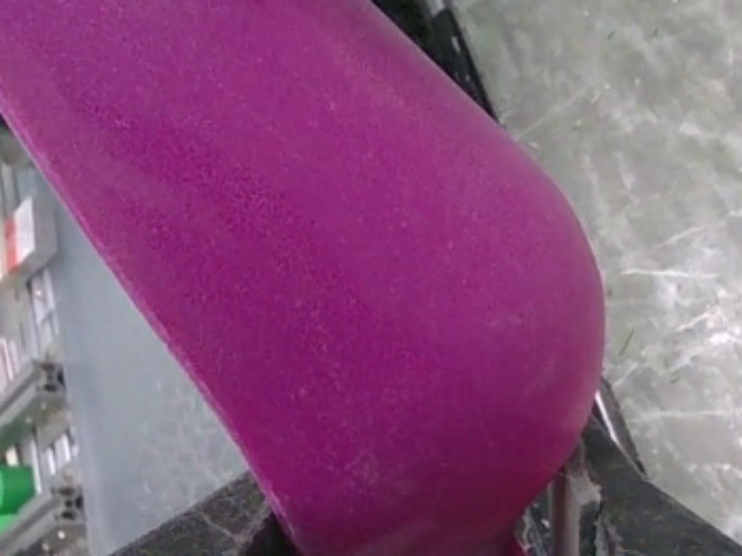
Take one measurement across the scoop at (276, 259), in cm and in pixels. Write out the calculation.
True size ~ 4.2 cm
Opposite edges: (161, 337), (489, 117)
Apparent size = sqrt((489 - 161)**2 + (337 - 117)**2) = 395 px
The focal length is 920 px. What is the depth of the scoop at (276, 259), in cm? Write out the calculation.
Depth = focal length * true size / apparent size = 920 * 4.2 / 395 = 9.8 cm
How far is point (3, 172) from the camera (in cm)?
94.5
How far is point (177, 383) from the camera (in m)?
0.703
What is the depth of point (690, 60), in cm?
45.2
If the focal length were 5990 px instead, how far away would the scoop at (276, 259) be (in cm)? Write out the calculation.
Depth = focal length * true size / apparent size = 5990 * 4.2 / 395 = 63.7 cm
